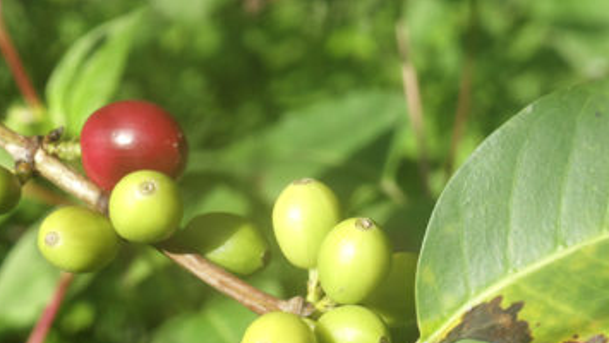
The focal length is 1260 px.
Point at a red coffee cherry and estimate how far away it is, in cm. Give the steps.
Position in the image: (131, 143)
Edge pixels: (81, 146), (184, 138)
Apparent size = √((184 - 81)² + (146 - 138)²) = 103 px
Physical size ≈ 1.4 cm
Distance from the camera = focal length · physical size / apparent size = 1260 · 1.4 / 103 = 17.1 cm
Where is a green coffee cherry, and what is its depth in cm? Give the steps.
Position in the image: (225, 242)
Edge pixels: (182, 228), (268, 256)
Apparent size = √((268 - 182)² + (256 - 228)²) = 90 px
Physical size ≈ 1.3 cm
Distance from the camera = focal length · physical size / apparent size = 1260 · 1.3 / 90 = 18.2 cm
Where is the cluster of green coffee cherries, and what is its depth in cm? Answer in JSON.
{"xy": [333, 326], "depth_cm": 16.8}
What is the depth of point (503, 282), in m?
0.18
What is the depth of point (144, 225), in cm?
16.8
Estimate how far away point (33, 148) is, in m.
0.18
